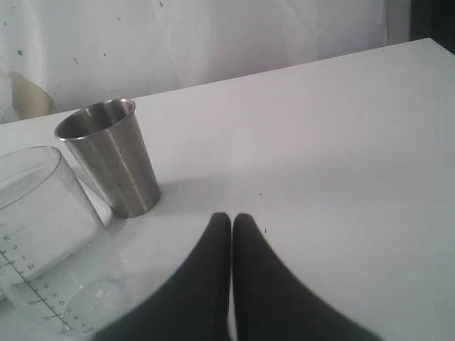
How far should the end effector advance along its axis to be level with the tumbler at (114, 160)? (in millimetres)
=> around 279 mm
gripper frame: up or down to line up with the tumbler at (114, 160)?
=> down
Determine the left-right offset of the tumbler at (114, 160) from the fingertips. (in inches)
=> left by 5.1 in
